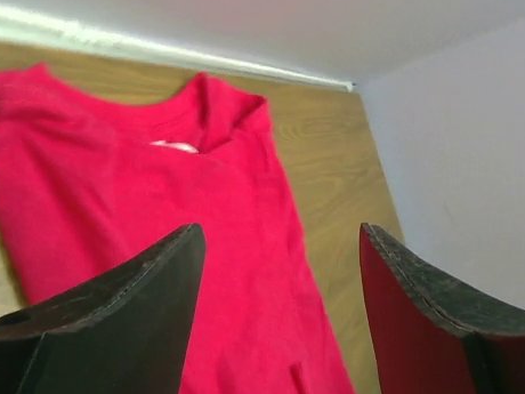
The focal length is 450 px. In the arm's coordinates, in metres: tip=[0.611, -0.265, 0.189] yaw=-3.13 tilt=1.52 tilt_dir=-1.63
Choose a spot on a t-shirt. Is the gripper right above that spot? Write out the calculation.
T-shirt: at (88, 177)
Where the gripper would land: (40, 316)
Error right in the image ≈ -0.003 m
Error up in the image ≈ 0.079 m
Image right, in the arm's axes = (cos(yaw), sin(yaw)) = (cos(-3.13), sin(-3.13)) = (-1.000, -0.012)
Image up, in the arm's axes = (-sin(yaw), cos(yaw)) = (0.012, -1.000)
Move = error right × image right + error up × image up = -0.003 × (-1.000, -0.012) + 0.079 × (0.012, -1.000) = (0.004, -0.079) m
Target = tip + move = (0.611, -0.265) + (0.004, -0.079) = (0.615, -0.344) m
Length of the move = √(0.004² + (-0.079)²) = 0.079 m
Lined up (within 0.02 m)? 0.079 ≥ 0.02, so no
